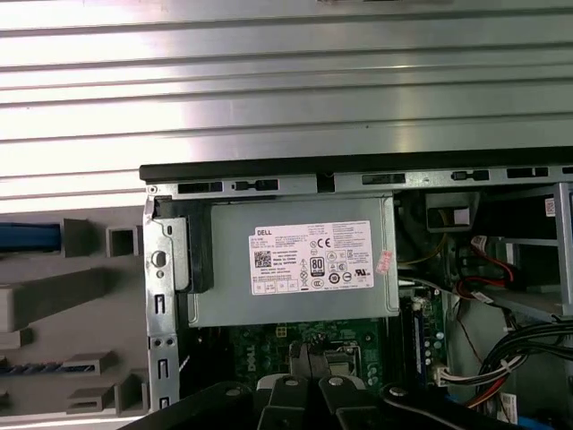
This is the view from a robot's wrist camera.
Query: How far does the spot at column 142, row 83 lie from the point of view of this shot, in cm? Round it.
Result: 38 cm from the camera.
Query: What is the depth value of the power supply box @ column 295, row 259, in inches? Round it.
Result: It's 9 in away.
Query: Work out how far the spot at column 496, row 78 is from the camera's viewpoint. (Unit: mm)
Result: Somewhere near 389 mm.
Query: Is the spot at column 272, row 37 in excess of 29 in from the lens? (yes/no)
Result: No.
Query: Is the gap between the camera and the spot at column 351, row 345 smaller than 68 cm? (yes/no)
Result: Yes.
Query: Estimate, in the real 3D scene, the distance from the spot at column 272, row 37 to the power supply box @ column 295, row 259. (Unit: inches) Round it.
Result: Around 11 in.
